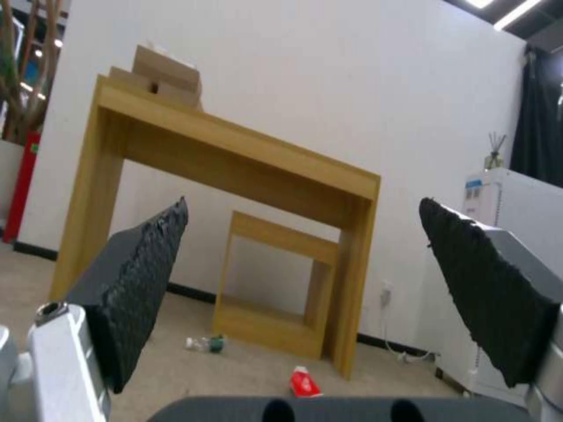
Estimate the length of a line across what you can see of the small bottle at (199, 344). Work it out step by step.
Physical size ≈ 15.5 cm
Opposite edges: (185, 344), (224, 344)
Size in the image = 224 - 185 = 39 px
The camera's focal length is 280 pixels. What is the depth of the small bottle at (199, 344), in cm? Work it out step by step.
Depth = focal length * physical size / size in the image = 280 * 15.5 / 39 = 111.3 cm
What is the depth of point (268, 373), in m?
1.159
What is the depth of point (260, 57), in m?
1.894
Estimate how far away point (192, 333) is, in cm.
128.5
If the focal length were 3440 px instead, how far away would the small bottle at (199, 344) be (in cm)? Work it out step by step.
Depth = focal length * physical size / size in the image = 3440 * 15.5 / 39 = 1367.2 cm
